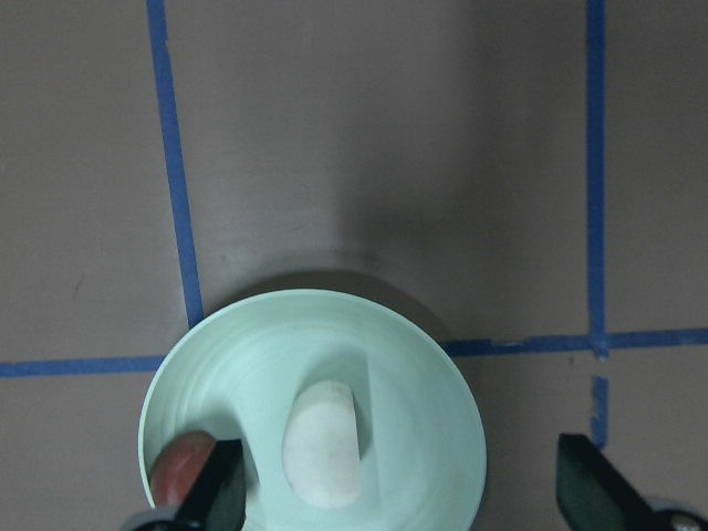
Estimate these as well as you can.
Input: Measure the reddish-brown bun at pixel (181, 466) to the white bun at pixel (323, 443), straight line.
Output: ~7.1 centimeters.
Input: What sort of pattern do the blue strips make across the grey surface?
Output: Crossing straight lines, like a grid
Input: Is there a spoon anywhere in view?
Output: No
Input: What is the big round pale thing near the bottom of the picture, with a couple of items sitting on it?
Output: A pale green plate
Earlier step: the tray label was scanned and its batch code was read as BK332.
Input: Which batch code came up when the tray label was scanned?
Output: BK332
